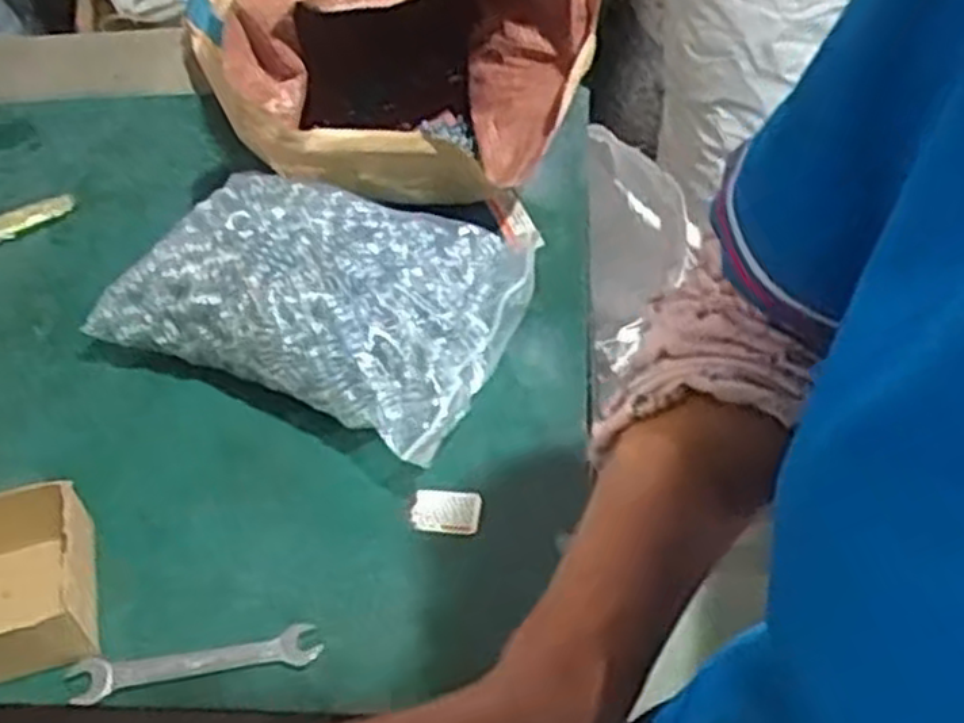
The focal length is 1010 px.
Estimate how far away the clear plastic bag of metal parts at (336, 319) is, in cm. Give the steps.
Edge pixels: (166, 234), (498, 365)
Real span ≈ 24.2 cm
Span in pixels = √((498 − 166)² + (365 − 234)²) = 357 px
Depth = focal length × real span ÷ span in pixels = 1010 × 24.2 ÷ 357 = 68.5 cm
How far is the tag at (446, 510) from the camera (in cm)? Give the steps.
Edge pixels: (410, 510), (481, 514)
Real span ≈ 4.4 cm
Span in pixels = √((481 − 410)² + (514 − 510)²) = 71 px
Depth = focal length × real span ÷ span in pixels = 1010 × 4.4 ÷ 71 = 62.6 cm
